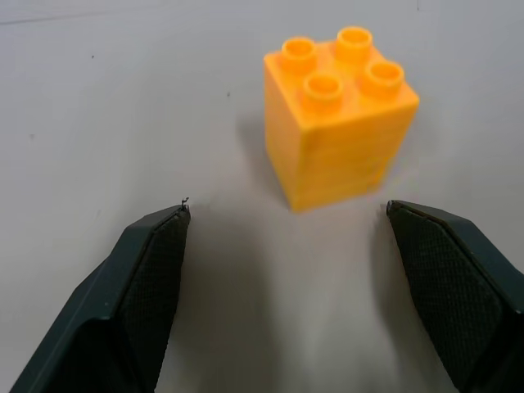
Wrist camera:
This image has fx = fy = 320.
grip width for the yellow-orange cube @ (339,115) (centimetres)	4.3
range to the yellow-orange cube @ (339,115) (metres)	0.075
